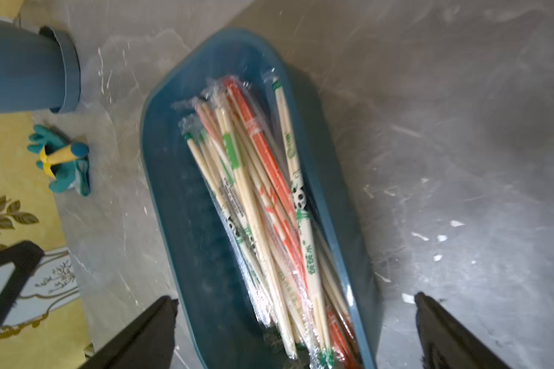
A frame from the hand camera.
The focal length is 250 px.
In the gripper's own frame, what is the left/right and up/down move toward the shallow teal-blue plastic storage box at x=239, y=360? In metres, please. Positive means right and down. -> (-0.042, 0.150)
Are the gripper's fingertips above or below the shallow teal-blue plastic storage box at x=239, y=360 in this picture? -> above
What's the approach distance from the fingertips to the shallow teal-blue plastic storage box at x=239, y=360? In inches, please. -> 2.4
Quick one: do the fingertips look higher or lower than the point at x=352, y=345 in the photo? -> higher
